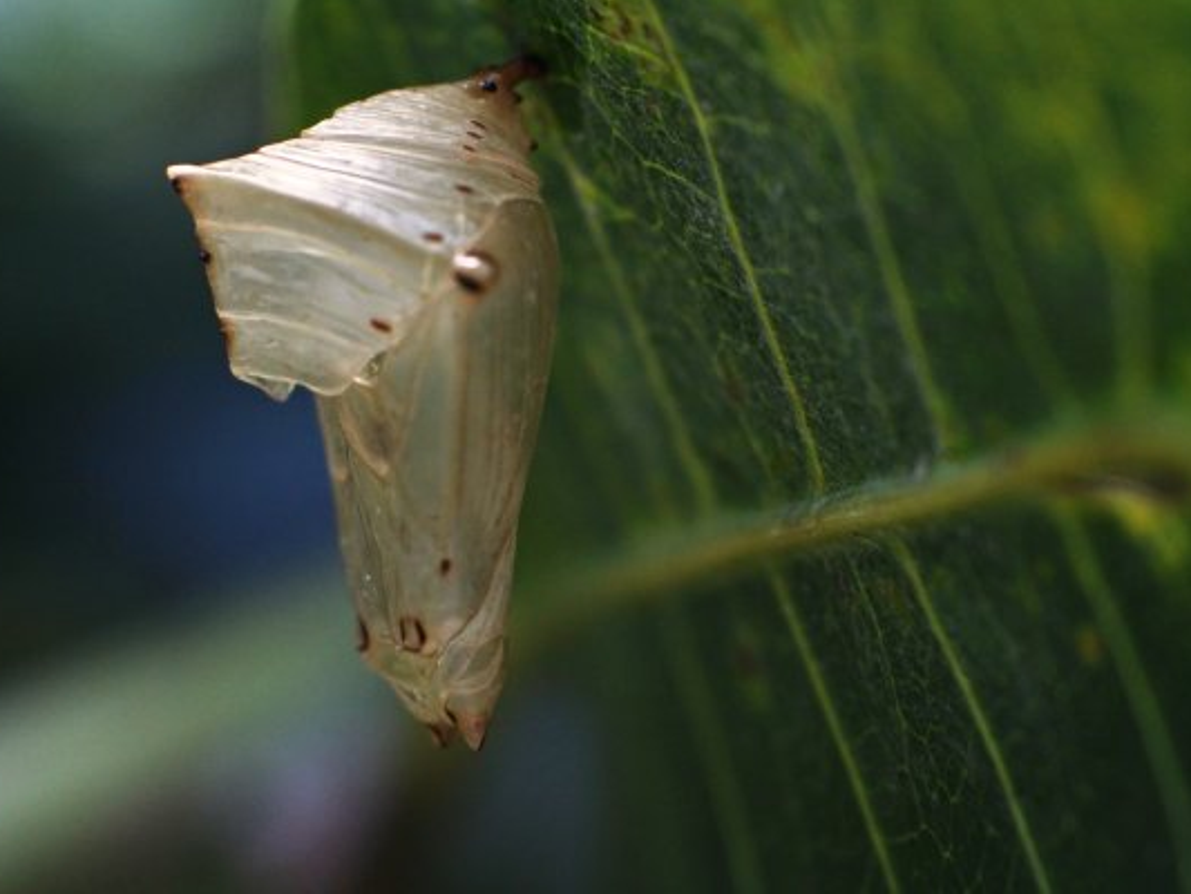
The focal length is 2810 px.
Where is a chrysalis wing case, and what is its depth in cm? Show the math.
Location: (403, 356)
Edge pixels: (363, 101), (470, 745)
Size in the image = sqrt((470 - 363)^2 + (745 - 101)^2) = 653 px
Actual size ≈ 2.2 cm
Distance from the camera = focal length * actual size / size in the image = 2810 * 2.2 / 653 = 9.5 cm
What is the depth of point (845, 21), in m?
0.10
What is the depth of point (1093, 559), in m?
0.10
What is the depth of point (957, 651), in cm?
9.8
